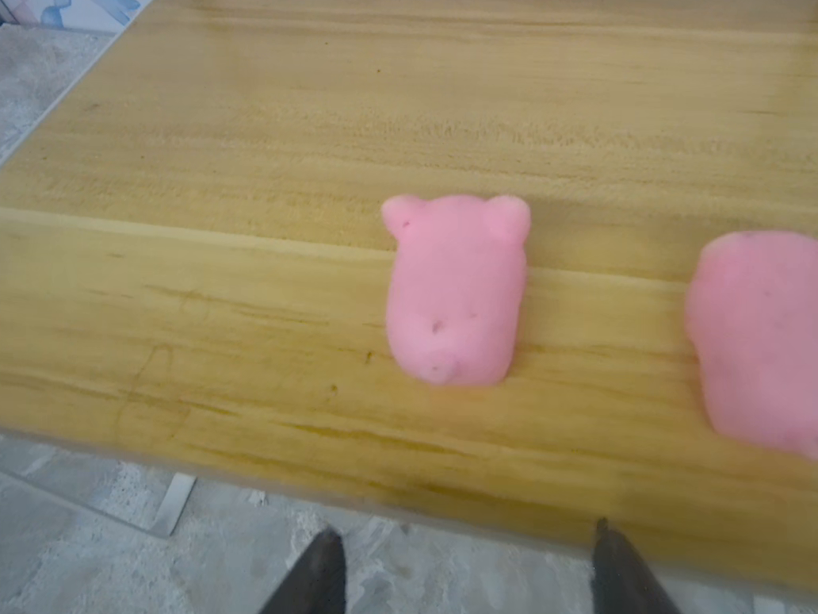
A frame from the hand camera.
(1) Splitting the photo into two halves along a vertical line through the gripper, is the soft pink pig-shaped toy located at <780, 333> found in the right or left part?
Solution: right
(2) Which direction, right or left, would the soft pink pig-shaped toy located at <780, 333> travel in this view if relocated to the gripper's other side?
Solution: left
